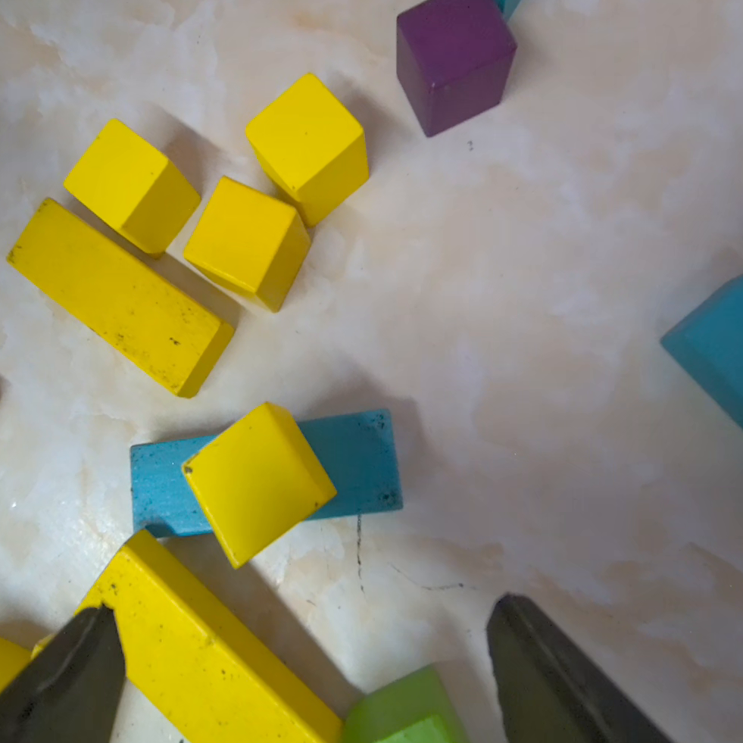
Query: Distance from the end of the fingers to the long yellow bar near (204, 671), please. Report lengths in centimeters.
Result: about 7.6 centimeters
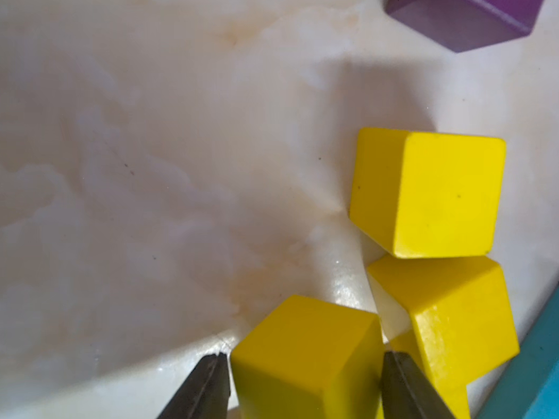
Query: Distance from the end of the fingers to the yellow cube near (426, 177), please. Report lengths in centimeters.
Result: about 5.9 centimeters
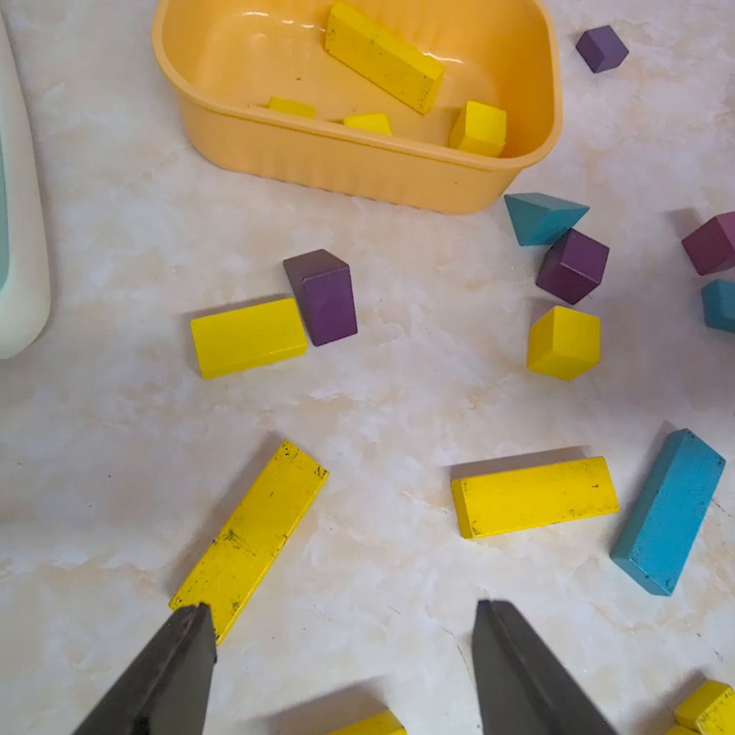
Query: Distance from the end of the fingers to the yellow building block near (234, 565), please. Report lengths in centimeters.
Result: about 15.2 centimeters
